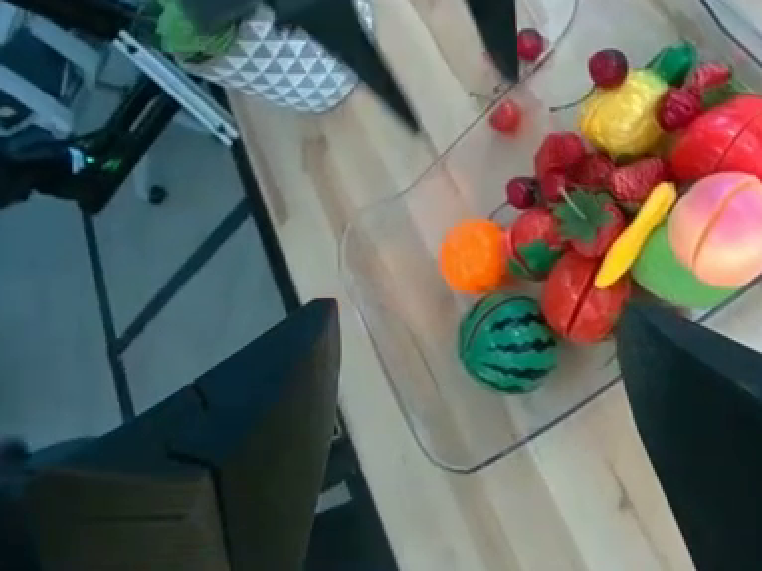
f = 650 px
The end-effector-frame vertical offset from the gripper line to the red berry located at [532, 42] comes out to 11 mm up.
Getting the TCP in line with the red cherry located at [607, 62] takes 87 mm right and 9 mm up.
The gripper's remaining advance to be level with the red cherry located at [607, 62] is 280 mm.
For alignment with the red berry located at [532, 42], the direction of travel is right.
